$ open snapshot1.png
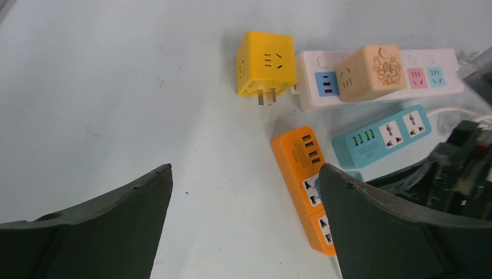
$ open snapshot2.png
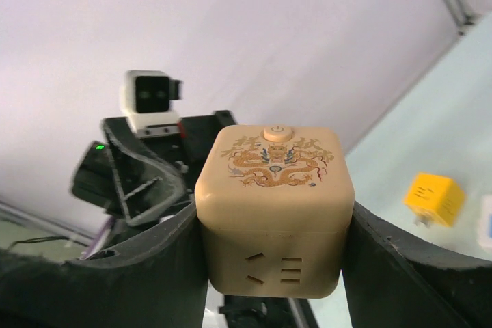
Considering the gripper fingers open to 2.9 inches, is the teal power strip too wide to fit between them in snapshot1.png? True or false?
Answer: false
